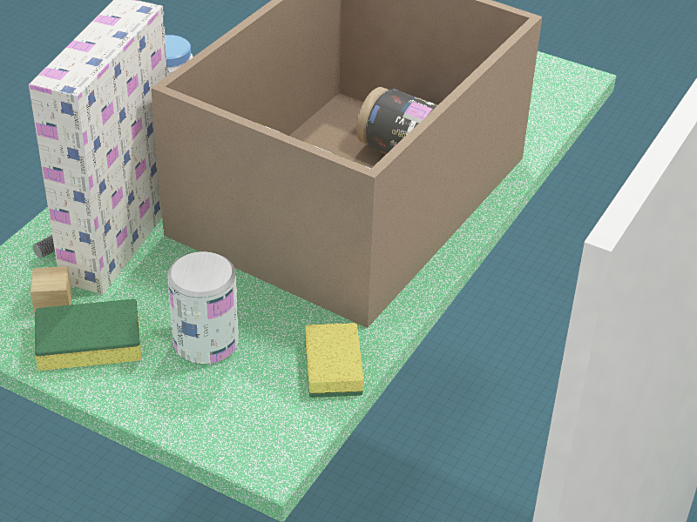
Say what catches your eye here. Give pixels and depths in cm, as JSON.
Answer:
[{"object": "cube", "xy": [50, 287], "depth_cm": 152.4}, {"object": "can", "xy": [203, 307], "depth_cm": 143.3}]

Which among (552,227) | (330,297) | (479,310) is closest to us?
(330,297)

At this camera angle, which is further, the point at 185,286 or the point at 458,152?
the point at 458,152

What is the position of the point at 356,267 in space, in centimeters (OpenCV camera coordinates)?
(0.9, 0.7, 149.6)

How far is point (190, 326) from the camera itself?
4.770 feet

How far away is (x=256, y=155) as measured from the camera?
148.4cm

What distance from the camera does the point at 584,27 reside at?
382.4 centimetres

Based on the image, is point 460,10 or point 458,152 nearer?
point 458,152

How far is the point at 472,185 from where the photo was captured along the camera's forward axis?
1.672 meters

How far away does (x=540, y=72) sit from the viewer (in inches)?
77.42

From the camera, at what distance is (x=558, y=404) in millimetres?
1045

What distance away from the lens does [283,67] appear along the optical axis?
68.52 inches

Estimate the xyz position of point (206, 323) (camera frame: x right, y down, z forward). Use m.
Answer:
(-0.154, 0.068, 1.449)

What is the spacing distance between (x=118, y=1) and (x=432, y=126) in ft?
1.295

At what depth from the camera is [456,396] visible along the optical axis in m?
2.715

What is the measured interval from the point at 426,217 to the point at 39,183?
1.844 metres

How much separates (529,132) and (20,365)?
77.6 centimetres

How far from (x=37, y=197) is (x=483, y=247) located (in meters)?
1.762
